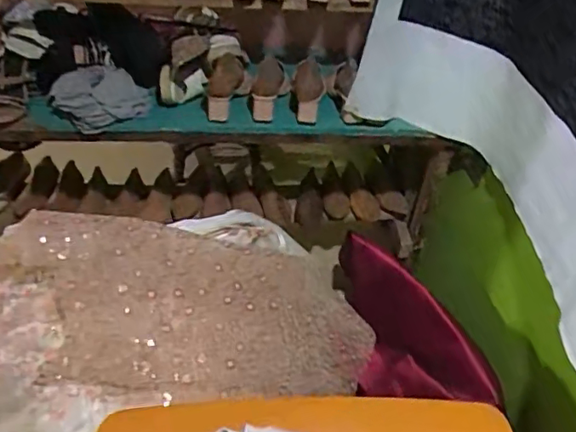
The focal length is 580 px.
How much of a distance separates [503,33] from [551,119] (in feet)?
1.238

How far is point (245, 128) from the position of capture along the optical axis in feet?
4.527

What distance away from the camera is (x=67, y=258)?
893 millimetres

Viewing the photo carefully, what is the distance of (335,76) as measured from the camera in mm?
1595

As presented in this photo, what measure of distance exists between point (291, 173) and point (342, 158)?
226mm

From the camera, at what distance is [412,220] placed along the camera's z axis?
1.750 meters

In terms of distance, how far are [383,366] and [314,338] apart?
295mm

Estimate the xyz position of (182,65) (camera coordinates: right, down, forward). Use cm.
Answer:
(-24.7, -35.4, 137.2)

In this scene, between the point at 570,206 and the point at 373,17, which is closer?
the point at 570,206

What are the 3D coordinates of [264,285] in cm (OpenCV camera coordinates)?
(-4.0, 11.7, 99.6)

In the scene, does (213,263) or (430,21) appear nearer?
(213,263)

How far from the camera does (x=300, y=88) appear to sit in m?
1.477

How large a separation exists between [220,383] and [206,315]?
0.351ft

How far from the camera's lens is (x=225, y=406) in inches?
26.43

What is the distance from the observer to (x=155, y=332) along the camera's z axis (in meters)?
0.853

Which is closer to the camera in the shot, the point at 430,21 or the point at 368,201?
the point at 430,21

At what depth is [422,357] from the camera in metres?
1.337

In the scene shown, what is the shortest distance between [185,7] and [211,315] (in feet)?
2.690

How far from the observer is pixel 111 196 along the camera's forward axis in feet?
5.799

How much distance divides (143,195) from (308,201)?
0.497 metres

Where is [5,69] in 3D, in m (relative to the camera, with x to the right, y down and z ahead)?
(-0.651, -0.339, 1.368)

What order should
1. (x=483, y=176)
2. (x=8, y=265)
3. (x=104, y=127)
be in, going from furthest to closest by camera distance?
1. (x=483, y=176)
2. (x=104, y=127)
3. (x=8, y=265)

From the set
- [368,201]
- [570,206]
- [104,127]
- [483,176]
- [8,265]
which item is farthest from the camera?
[368,201]
